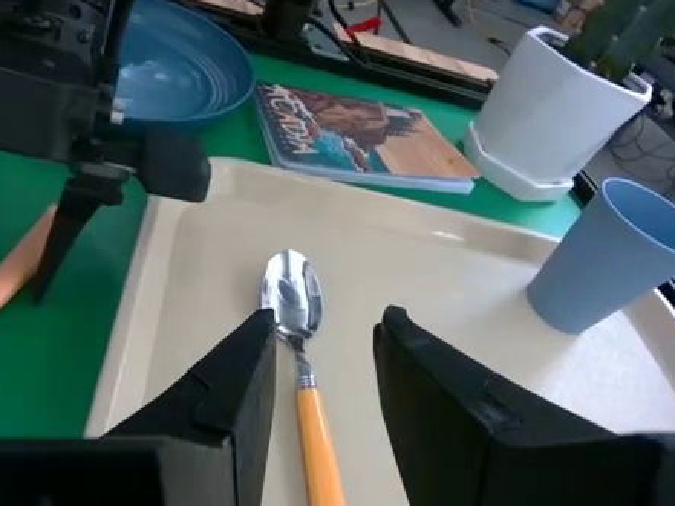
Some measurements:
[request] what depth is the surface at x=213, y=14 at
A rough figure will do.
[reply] 58 cm
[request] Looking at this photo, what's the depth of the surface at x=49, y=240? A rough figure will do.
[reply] 25 cm
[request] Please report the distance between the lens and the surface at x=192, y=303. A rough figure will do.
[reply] 30 cm
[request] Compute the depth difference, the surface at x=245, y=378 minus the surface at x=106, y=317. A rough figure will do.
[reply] -20 cm
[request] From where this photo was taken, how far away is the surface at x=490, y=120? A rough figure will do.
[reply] 55 cm
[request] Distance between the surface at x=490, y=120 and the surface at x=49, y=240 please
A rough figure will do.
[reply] 45 cm
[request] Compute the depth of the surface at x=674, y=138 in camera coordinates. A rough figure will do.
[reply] 339 cm
